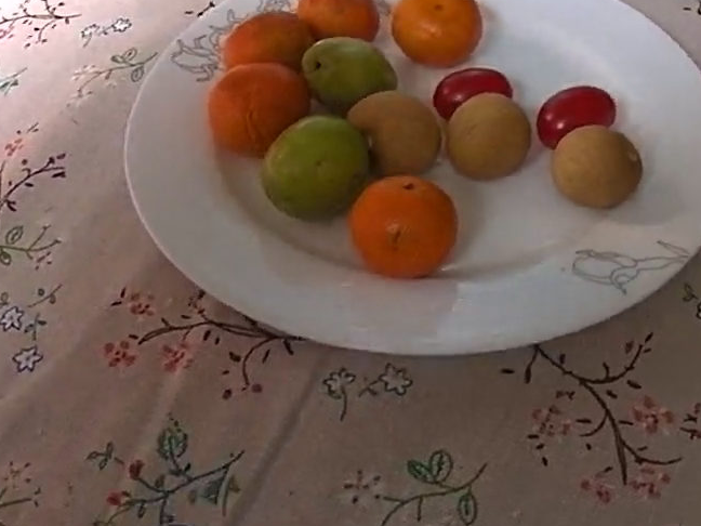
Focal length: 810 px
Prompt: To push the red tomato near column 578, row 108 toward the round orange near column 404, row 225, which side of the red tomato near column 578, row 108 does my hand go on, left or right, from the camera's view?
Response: Right.

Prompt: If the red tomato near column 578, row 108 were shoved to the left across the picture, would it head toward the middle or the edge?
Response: The middle.

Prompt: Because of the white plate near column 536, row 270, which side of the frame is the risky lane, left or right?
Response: Right.

